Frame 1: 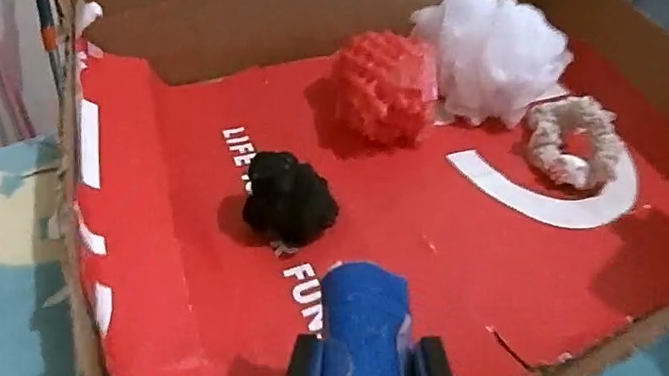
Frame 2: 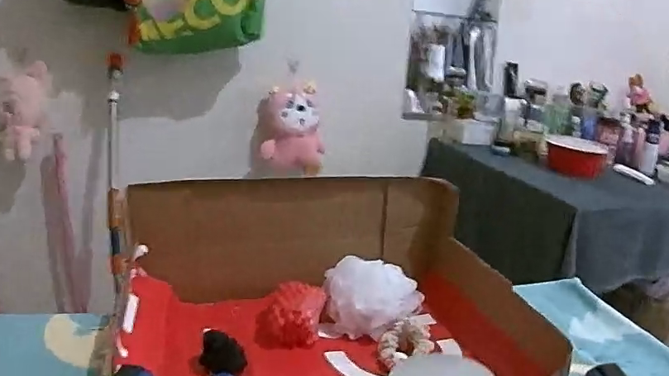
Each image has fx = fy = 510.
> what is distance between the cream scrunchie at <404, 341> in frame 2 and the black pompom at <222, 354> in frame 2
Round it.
About 17 cm
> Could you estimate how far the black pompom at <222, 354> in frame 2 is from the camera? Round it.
About 41 cm
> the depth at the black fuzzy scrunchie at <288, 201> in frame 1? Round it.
About 21 cm
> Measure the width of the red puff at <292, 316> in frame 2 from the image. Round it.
About 6 cm
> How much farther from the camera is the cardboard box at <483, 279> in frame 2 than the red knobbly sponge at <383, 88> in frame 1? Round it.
26 cm
